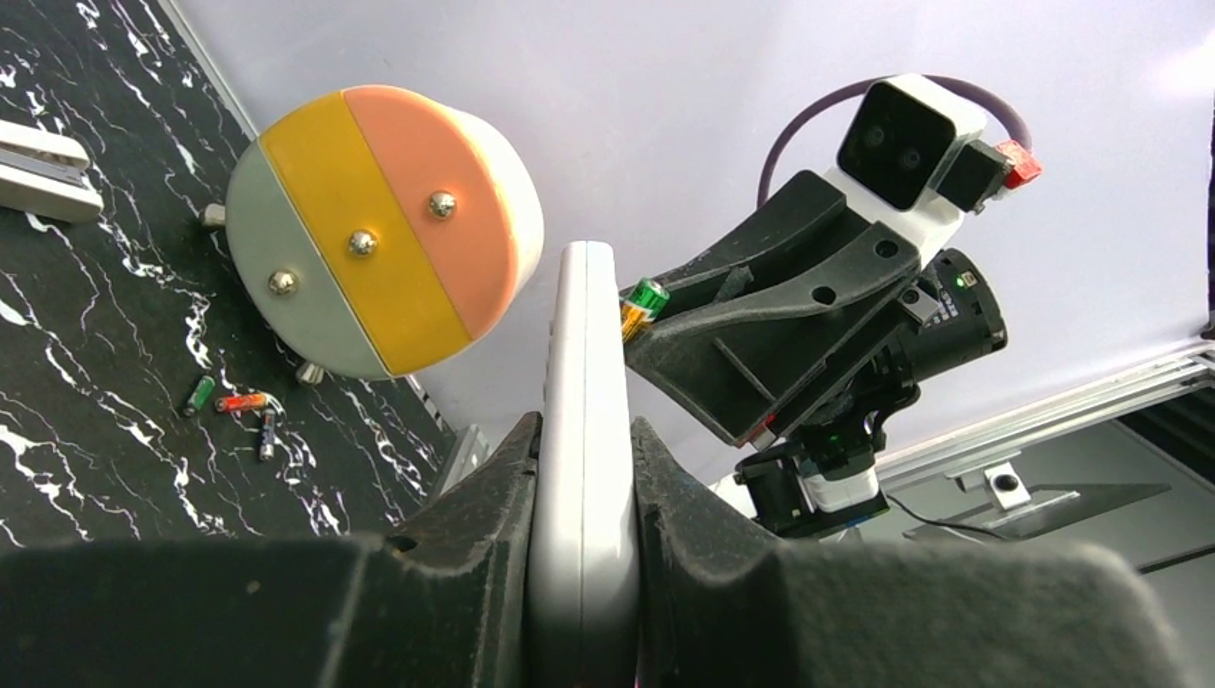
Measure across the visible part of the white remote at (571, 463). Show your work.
Actual span ≈ 1.5 cm
Edges: (539, 463), (632, 463)
Span in pixels = 632 - 539 = 93 px
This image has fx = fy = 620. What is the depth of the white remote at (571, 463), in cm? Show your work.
Depth = focal length × actual span / span in pixels = 620 × 1.5 / 93 = 10.0 cm
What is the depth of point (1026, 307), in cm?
77.0
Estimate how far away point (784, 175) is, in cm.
70.9
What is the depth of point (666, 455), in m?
0.118
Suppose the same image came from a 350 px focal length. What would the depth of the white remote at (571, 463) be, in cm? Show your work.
Depth = focal length × actual span / span in pixels = 350 × 1.5 / 93 = 5.6 cm
